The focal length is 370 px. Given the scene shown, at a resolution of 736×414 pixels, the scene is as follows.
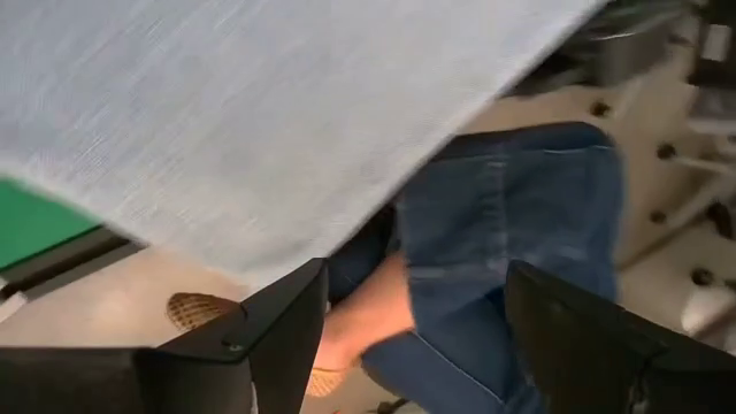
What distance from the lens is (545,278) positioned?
0.290ft

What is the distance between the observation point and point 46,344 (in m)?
0.192

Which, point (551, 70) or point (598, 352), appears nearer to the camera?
point (598, 352)

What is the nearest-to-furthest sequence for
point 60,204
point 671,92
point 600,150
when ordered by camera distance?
point 60,204
point 600,150
point 671,92

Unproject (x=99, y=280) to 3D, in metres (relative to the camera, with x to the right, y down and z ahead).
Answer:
(-0.137, 0.035, 0.186)

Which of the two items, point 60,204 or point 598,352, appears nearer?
point 598,352

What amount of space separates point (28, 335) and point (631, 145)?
191.9 cm

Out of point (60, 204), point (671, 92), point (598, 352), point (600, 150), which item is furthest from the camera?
point (671, 92)

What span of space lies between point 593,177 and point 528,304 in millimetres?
379

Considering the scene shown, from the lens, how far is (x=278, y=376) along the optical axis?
7.0 centimetres

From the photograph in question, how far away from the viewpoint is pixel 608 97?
4.539 ft

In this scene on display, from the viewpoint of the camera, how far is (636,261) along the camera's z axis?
206.2 cm

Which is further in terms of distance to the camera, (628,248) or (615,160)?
(628,248)

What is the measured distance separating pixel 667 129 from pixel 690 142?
0.201m

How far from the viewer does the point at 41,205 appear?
0.160m

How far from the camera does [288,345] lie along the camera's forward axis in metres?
0.074

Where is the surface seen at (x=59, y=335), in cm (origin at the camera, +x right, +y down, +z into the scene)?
(-16.3, 6.5, 19.2)

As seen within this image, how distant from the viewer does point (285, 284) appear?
0.085 meters

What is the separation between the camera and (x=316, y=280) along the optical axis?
9.1 centimetres

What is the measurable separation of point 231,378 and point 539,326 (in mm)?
67

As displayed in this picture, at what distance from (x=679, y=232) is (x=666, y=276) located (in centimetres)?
33.2

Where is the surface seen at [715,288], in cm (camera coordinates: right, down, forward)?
(216.8, 48.7, 231.7)

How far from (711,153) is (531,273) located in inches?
92.08
